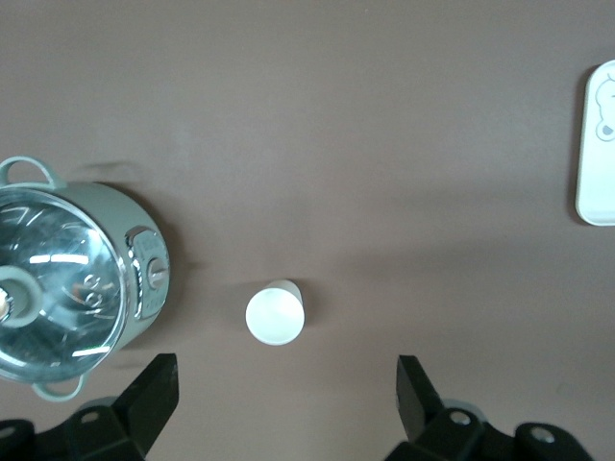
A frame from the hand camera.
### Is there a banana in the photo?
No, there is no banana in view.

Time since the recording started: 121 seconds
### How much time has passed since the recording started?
121 seconds have passed since the recording started.

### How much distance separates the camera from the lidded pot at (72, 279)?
20.7 inches

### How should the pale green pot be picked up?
By its two side handles, keeping it level.

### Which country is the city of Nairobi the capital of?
Kenya

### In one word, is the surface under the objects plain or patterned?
Plain

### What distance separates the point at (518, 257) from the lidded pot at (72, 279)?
25.4 inches

